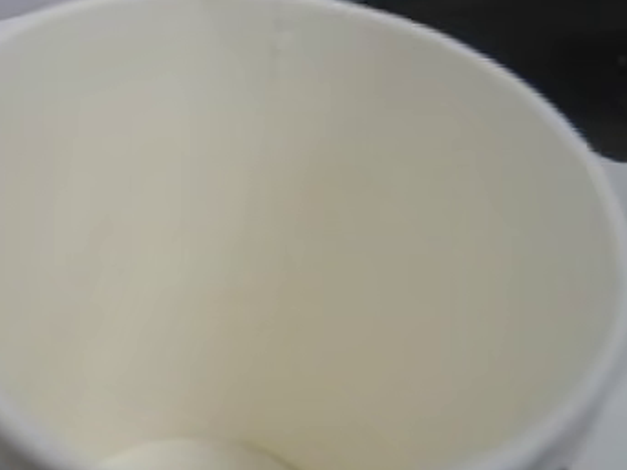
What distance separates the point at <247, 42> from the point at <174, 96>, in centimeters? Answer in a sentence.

Going straight from the point at <247, 42> to the point at <174, 96> covers 1.1 cm.

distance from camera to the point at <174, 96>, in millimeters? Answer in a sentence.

The point at <174, 96> sits 110 mm from the camera.

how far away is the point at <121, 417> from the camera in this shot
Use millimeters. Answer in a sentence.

The distance from the camera to the point at <121, 417> is 139 mm.

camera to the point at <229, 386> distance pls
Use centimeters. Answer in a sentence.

The range from the camera to the point at <229, 386> is 14.4 cm.

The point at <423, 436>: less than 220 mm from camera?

yes

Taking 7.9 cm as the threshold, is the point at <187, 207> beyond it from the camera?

yes

